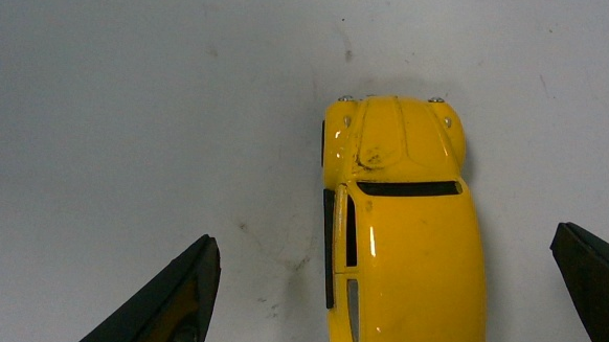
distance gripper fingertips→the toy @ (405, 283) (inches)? 0.6
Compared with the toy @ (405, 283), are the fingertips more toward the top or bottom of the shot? top
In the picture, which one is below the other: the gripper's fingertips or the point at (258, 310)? the point at (258, 310)
